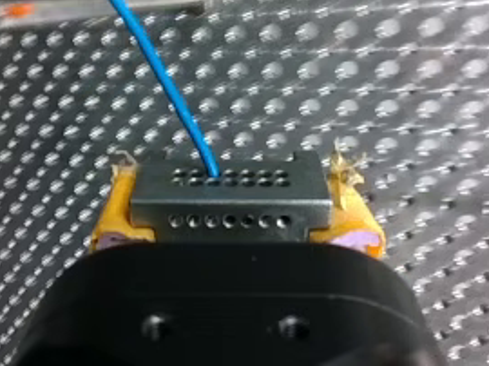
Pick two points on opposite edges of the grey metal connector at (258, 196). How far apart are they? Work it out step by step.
True span: about 4.3 cm
Edges: (131, 196), (328, 196)
Span in pixels = 328 - 131 = 197 px
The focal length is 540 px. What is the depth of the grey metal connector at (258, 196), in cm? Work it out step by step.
Distance = focal length * true span / span in pixels = 540 * 4.3 / 197 = 11.8 cm
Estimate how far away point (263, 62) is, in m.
0.297
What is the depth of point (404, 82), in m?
0.274
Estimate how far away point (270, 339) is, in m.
0.071
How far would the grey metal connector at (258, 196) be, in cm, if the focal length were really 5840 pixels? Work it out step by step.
Distance = focal length * true span / span in pixels = 5840 * 4.3 / 197 = 127.5 cm
